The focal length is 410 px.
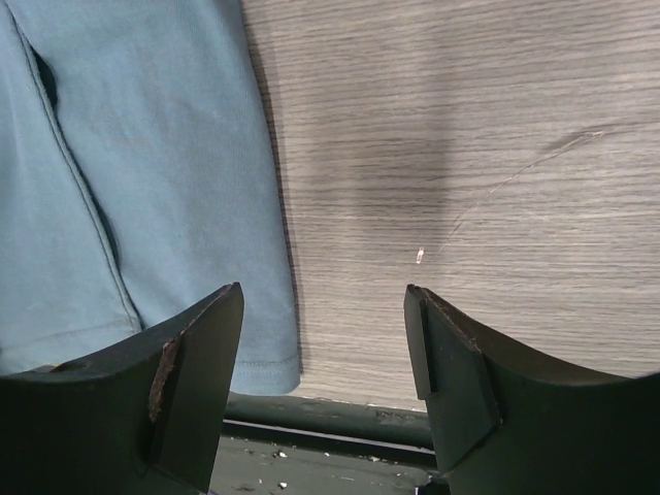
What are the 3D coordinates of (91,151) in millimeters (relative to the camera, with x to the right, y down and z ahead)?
(-126, -50, 210)

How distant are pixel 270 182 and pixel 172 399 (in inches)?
5.07

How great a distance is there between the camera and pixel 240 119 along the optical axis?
187 millimetres

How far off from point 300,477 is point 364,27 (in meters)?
0.271

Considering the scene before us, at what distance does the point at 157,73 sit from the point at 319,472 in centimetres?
25.4

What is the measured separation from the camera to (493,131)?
16.7 cm

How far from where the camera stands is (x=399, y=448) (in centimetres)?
25.0

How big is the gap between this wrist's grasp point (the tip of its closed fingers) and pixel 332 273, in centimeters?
6.1

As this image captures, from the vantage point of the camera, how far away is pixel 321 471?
0.869 ft

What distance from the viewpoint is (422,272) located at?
0.649 ft

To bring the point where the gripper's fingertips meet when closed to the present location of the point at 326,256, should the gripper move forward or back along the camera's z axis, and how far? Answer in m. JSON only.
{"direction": "forward", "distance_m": 0.058}

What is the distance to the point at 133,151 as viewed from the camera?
204mm

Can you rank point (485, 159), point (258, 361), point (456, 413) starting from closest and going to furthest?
point (456, 413)
point (485, 159)
point (258, 361)

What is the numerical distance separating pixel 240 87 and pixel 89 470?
6.25 inches

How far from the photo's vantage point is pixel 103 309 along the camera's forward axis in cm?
24.9

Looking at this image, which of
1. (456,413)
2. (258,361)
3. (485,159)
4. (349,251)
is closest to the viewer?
(456,413)

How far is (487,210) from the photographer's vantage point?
0.588ft

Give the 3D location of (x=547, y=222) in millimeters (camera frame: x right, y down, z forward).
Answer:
(94, -11, 175)

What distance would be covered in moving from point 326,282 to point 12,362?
0.252 meters

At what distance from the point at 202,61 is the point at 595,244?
0.191 m

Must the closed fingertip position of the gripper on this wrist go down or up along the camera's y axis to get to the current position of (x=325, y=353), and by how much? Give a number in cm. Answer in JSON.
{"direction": "down", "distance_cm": 4.2}

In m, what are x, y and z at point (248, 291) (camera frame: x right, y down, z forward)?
(-0.044, 0.024, 0.215)

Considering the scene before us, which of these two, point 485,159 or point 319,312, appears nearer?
point 485,159

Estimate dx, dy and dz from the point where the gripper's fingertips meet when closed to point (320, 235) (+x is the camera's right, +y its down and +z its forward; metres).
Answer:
(-0.003, -0.024, 0.055)

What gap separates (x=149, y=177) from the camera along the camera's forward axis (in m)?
0.207

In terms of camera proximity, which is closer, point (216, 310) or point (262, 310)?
point (216, 310)

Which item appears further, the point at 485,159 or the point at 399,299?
the point at 399,299
